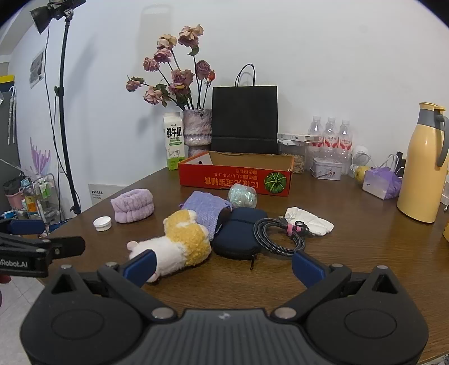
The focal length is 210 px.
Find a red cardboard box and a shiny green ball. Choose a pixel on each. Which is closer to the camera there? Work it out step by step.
Red cardboard box: at (235, 177), depth ≈ 55.6 cm
Shiny green ball: at (242, 196), depth ≈ 42.4 cm
Depths: 42.4 < 55.6
Closer to the camera: shiny green ball
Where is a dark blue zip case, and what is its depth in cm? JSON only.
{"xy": [238, 233], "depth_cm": 32.9}
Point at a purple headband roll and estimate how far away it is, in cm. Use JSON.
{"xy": [132, 209], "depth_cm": 40.6}
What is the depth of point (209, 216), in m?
0.348
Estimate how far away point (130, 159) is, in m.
1.065
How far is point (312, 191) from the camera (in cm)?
57.2
